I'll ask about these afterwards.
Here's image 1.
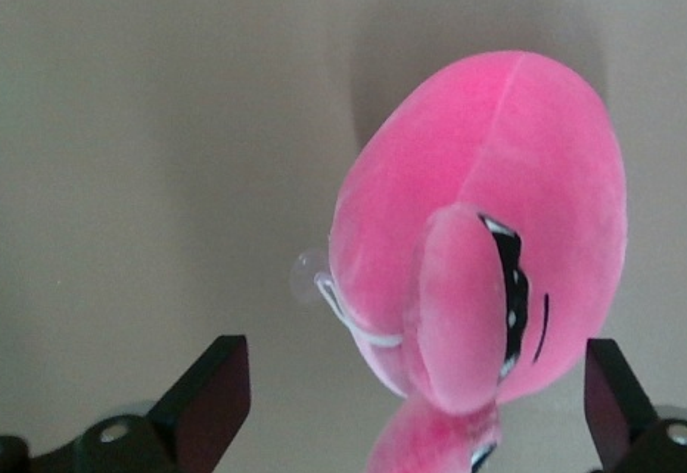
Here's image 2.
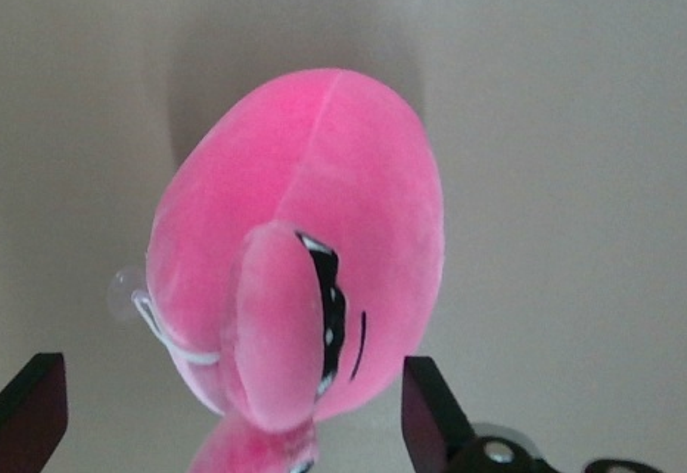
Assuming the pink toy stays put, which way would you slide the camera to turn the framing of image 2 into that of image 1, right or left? Left
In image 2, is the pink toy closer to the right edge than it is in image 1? No
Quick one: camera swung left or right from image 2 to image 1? Left
